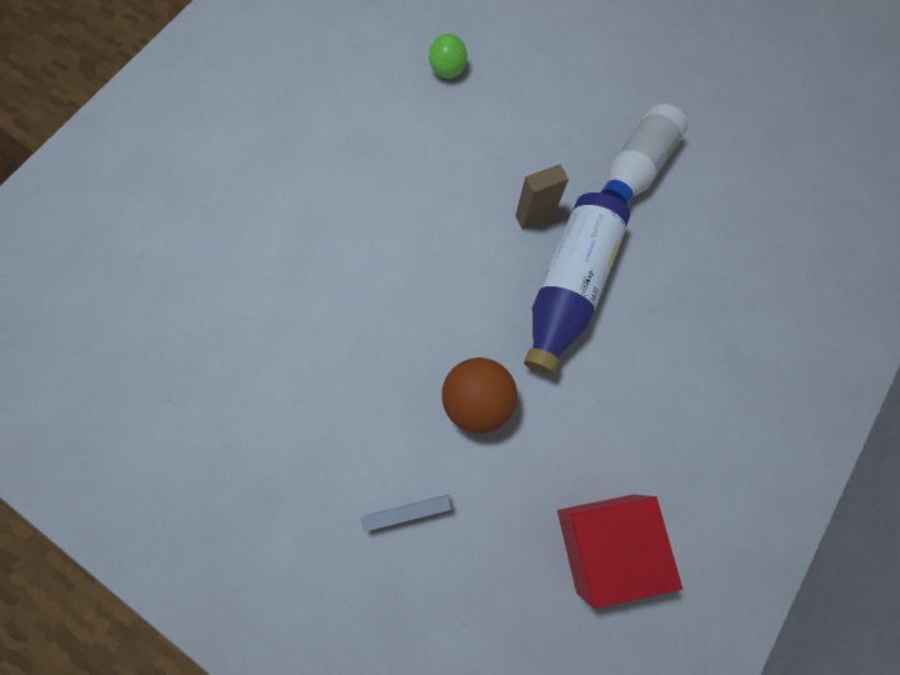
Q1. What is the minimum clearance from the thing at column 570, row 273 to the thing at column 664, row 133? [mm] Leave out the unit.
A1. 15

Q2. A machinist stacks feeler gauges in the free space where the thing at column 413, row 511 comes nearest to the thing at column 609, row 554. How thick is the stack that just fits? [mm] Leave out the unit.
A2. 95

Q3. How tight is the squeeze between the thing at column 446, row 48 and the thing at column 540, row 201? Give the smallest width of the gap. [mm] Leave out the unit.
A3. 175

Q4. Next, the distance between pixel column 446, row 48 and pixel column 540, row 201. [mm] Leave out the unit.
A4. 207

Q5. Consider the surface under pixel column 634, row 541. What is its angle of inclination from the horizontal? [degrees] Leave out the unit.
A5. 0

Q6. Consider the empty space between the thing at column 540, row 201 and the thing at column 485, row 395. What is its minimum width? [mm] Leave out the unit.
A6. 151

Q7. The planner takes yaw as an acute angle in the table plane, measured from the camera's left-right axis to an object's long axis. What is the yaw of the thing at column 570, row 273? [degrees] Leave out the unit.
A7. 66

